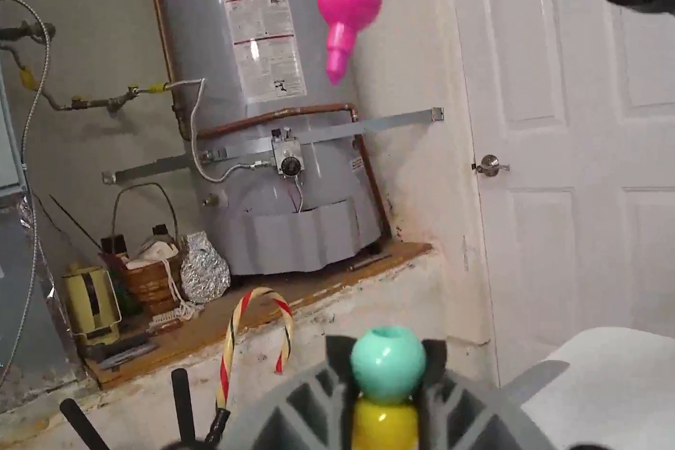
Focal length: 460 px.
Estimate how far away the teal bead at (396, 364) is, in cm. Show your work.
Actual span ≈ 1.8 cm
Edge pixels: (351, 364), (426, 364)
Apparent span = 426 - 351 = 75 px
Distance = focal length · actual span / apparent span = 460 · 1.8 / 75 = 11.0 cm
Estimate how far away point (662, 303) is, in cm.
121.0
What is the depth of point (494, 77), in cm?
138.3
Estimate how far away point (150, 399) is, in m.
1.003
